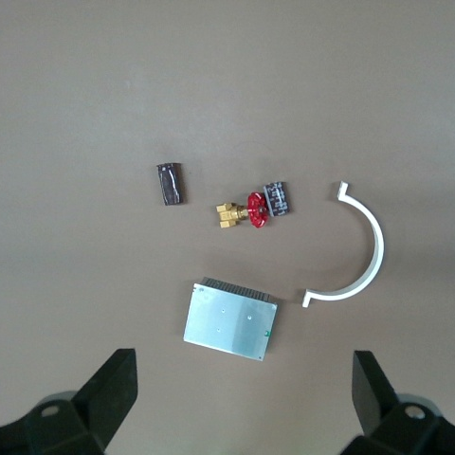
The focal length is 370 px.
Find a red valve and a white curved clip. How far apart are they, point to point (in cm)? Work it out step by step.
Red valve: at (257, 203), depth ≈ 52.5 cm
White curved clip: at (364, 280), depth ≈ 55.0 cm
Difference across the image ≈ 19.5 cm
Depth difference = 55.0 - 52.5 = 2.5 cm
Straight-line distance = √(difference across the image² + depth difference²) = √(19.5² + 2.5²) = 19.7 cm
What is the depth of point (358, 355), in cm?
14.0
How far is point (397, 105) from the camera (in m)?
0.522
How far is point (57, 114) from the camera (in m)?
0.562
